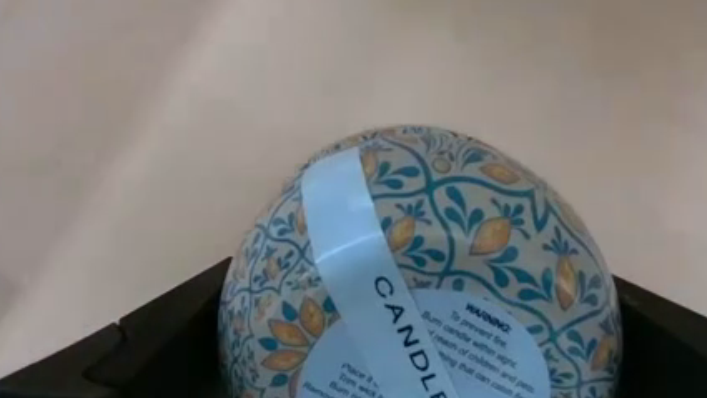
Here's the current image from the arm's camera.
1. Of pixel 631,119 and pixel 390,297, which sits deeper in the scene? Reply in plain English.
Of pixel 631,119 and pixel 390,297, the one with the larger depth is pixel 631,119.
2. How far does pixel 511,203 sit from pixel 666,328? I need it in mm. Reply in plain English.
The straight-line distance between pixel 666,328 and pixel 511,203 is 28 millimetres.
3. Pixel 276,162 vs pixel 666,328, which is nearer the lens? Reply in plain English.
Checking pixel 276,162 against pixel 666,328, the one with less depth is pixel 666,328.
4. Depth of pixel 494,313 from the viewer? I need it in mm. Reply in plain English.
The distance between the lens and pixel 494,313 is 72 millimetres.
